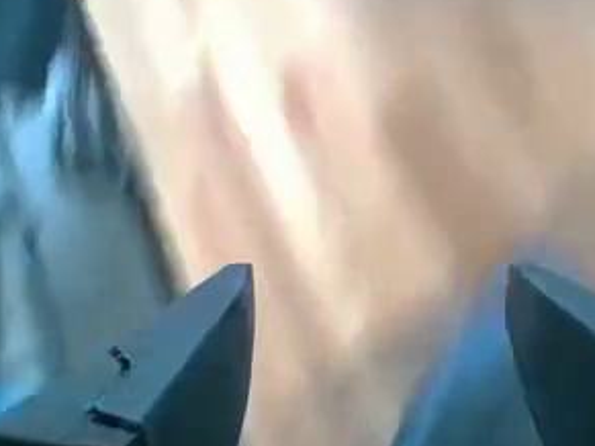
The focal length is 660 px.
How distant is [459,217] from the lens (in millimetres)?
327

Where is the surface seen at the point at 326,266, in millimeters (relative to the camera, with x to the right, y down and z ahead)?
(17, 24, 379)

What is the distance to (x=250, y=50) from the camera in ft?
1.408

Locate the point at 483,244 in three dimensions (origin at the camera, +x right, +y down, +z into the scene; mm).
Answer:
(90, 10, 318)

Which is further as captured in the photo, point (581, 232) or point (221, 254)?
point (221, 254)

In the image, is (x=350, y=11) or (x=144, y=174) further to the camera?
(x=144, y=174)

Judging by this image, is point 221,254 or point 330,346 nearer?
point 330,346

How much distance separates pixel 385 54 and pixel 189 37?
0.563ft

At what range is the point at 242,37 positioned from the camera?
1.429ft

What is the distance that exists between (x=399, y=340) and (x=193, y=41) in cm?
25.8

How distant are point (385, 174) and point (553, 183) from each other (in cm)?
9.1

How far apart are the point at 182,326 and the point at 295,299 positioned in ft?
1.023

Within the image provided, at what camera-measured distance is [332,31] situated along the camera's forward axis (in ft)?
1.265

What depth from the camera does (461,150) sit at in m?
0.328

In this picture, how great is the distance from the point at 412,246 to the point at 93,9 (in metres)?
0.367

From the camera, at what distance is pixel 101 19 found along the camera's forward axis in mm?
545

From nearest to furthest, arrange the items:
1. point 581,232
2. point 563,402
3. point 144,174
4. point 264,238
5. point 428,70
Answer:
point 563,402 < point 581,232 < point 428,70 < point 264,238 < point 144,174

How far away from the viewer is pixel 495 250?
0.314 m

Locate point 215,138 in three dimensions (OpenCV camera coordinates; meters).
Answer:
(-0.054, -0.058, 0.445)

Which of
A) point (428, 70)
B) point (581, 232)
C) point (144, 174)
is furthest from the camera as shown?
point (144, 174)

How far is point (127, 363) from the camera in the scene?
0.072 m

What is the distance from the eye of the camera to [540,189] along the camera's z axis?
30.1 cm
